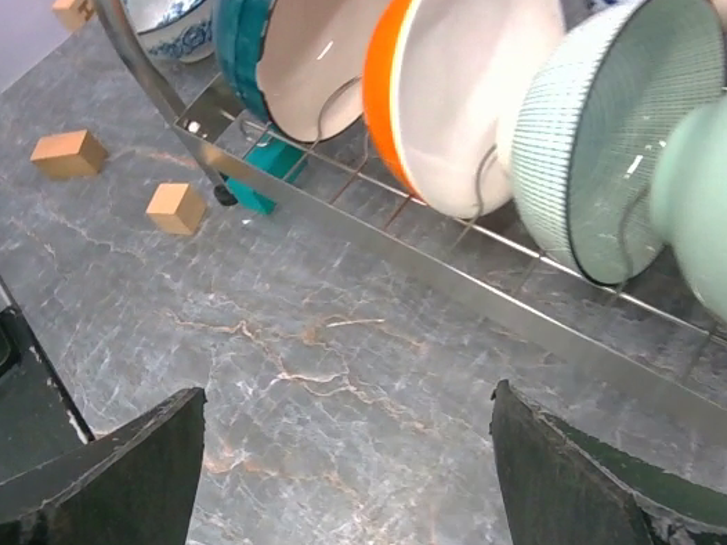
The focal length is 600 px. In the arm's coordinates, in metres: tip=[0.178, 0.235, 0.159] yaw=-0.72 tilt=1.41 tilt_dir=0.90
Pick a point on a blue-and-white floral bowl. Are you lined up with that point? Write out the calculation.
Blue-and-white floral bowl: at (174, 36)
Spot straight below the gripper: (447, 523)
Offset right in the image ~ -0.176 m
Offset up in the image ~ 0.364 m
Image right, in the arm's axes = (cos(yaw), sin(yaw)) = (cos(-0.72), sin(-0.72)) = (0.752, -0.659)
Image up, in the arm's axes = (-sin(yaw), cos(yaw)) = (0.659, 0.752)
Move = offset right * image right + offset up * image up = -0.176 * (0.752, -0.659) + 0.364 * (0.659, 0.752) = (0.108, 0.390) m
New position = tip + move = (0.178, 0.235) + (0.108, 0.390) = (0.286, 0.625) m
Length of the move = sqrt(0.108**2 + 0.390**2) = 0.405 m
Lined up (within 0.02 m)? 0.405 >= 0.02, so no
